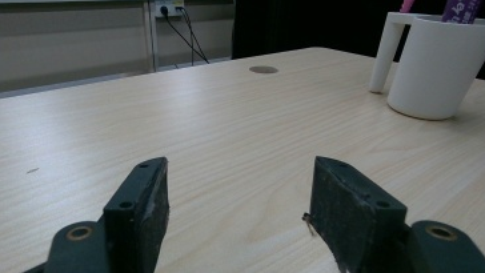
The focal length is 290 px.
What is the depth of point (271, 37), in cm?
137.6
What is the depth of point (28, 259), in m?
0.15
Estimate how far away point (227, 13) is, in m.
1.73
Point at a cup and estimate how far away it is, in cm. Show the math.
Position in the image: (437, 63)
Opposite edges: (379, 50), (476, 74)
Span in the image = √((476 - 379)² + (74 - 50)²) = 100 px
Physical span ≈ 10.7 cm
Depth = focal length · physical span / span in the image = 290 · 10.7 / 100 = 31.0 cm
